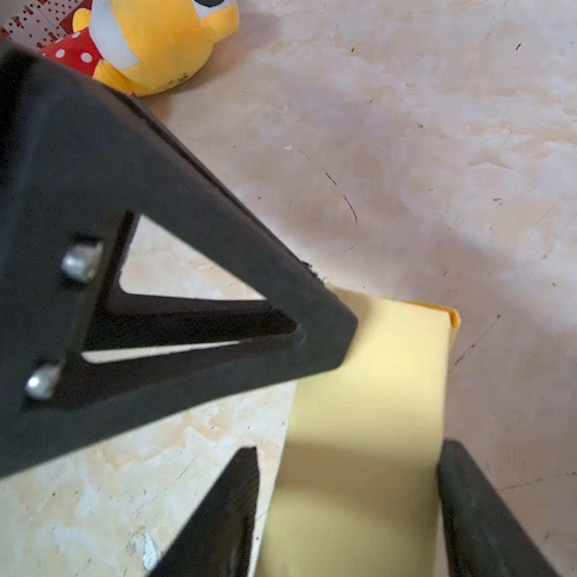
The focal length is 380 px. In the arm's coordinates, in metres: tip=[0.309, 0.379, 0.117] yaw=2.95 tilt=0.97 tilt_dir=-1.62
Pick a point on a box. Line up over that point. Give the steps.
Box: at (373, 408)
Where the gripper would land: (339, 472)
Error right in the picture ≈ 0.009 m
Error up in the picture ≈ 0.014 m
Picture right, in the arm's axes = (cos(yaw), sin(yaw)) = (cos(2.95), sin(2.95)) = (-0.982, 0.190)
Picture up, in the arm's axes = (-sin(yaw), cos(yaw)) = (-0.190, -0.982)
Move = error right · picture right + error up · picture up = 0.009 · (-0.982, 0.190) + 0.014 · (-0.190, -0.982) = (-0.011, -0.012) m
New position = tip + move = (0.309, 0.379) + (-0.011, -0.012) = (0.298, 0.367) m
Distance to move = √((-0.011)² + (-0.012)²) = 0.016 m
Lined up to begin with (within 0.02 m)? 0.016 < 0.02, so yes
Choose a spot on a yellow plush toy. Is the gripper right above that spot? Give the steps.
Yellow plush toy: at (158, 26)
Where the gripper would land: (339, 472)
Error right in the picture ≈ -0.144 m
Error up in the picture ≈ 0.277 m
Picture right, in the arm's axes = (cos(yaw), sin(yaw)) = (cos(2.95), sin(2.95)) = (-0.982, 0.190)
Picture up, in the arm's axes = (-sin(yaw), cos(yaw)) = (-0.190, -0.982)
Move = error right · picture right + error up · picture up = -0.144 · (-0.982, 0.190) + 0.277 · (-0.190, -0.982) = (0.089, -0.299) m
New position = tip + move = (0.309, 0.379) + (0.089, -0.299) = (0.398, 0.080) m
Distance to move = √(0.089² + (-0.299)²) = 0.312 m
Lined up (within 0.02 m)? 0.312 ≥ 0.02, so no
